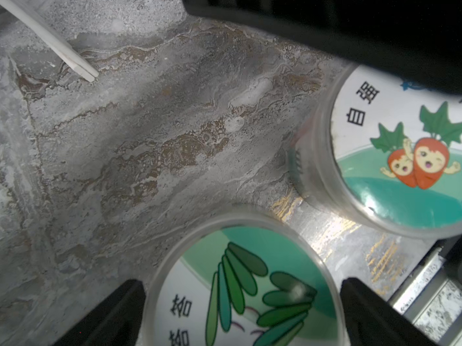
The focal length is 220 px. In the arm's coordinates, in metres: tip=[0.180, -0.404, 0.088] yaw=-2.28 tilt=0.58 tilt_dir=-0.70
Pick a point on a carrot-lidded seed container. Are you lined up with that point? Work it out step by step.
Carrot-lidded seed container: at (244, 312)
Going straight down, the gripper lands at: (243, 290)
Error right in the image ≈ 0.001 m
Error up in the image ≈ -0.002 m
Image right, in the arm's axes = (cos(yaw), sin(yaw)) = (cos(-2.28), sin(-2.28)) = (-0.651, -0.759)
Image up, in the arm's axes = (-sin(yaw), cos(yaw)) = (0.759, -0.651)
Move = error right × image right + error up × image up = 0.001 × (-0.651, -0.759) + (-0.002) × (0.759, -0.651) = (-0.002, 0.001) m
Target = tip + move = (0.180, -0.404) + (-0.002, 0.001) = (0.178, -0.403) m
Distance to move = √((-0.002)² + 0.001²) = 0.002 m
Lined up (within 0.02 m)? 0.002 < 0.02, so yes
